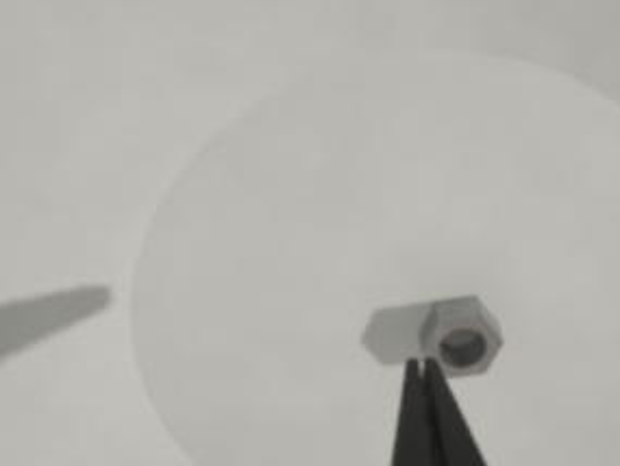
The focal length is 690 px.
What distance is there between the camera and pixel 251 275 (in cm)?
15.0

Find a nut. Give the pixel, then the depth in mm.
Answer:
(464, 353), 152 mm

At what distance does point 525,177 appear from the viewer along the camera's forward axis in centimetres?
13.6

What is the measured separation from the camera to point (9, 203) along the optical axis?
0.444ft

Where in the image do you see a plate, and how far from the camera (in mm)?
(386, 146), 135 mm

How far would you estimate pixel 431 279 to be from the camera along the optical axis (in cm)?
14.8
